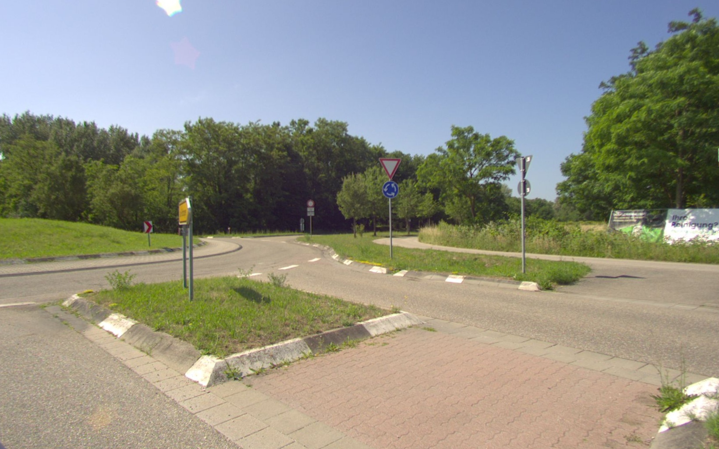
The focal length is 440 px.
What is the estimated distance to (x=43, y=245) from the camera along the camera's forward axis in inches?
677

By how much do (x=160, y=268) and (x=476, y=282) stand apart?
10.8 meters

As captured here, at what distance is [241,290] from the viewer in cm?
801

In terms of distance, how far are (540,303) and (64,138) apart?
276ft

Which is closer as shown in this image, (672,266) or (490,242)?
(672,266)

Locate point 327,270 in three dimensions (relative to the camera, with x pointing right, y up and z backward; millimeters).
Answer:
(-1149, -1559, -15265)

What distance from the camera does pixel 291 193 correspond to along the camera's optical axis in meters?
59.6

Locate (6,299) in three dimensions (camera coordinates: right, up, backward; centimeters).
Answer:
(-754, -155, -886)

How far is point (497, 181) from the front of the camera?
81.1 feet

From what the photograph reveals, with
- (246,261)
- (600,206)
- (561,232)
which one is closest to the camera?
(246,261)

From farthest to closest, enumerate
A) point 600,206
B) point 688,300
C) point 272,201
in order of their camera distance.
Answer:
point 272,201 → point 600,206 → point 688,300

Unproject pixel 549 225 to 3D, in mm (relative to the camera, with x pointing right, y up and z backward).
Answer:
(8946, -20, -21356)

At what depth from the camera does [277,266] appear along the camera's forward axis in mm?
16195

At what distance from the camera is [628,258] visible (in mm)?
15877

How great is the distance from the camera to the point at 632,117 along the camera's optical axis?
1930 centimetres

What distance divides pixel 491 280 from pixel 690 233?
37.0ft

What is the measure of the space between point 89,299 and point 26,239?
1292cm

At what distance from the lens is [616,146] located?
1801 cm

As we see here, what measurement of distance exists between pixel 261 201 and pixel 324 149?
14.3m

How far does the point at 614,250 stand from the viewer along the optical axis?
1661cm

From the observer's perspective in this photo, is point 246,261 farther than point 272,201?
No

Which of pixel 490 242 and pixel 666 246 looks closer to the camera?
pixel 666 246

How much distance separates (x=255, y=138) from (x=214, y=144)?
5353 mm
